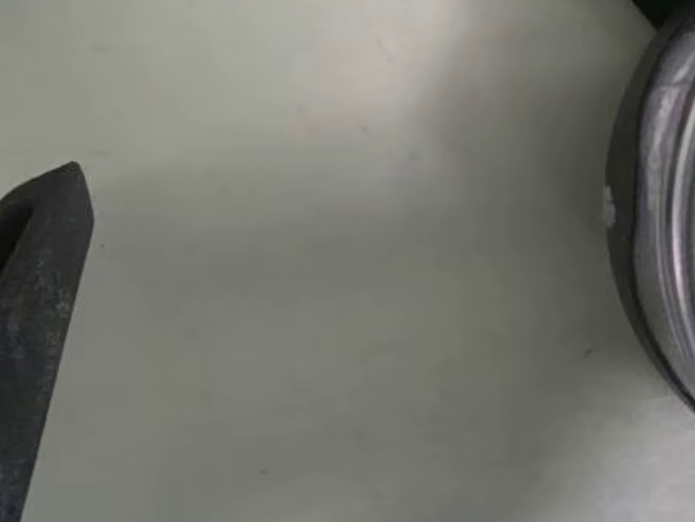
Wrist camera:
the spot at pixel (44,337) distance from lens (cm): 11
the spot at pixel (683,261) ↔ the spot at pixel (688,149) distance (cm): 1
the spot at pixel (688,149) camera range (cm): 10
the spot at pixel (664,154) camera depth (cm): 10
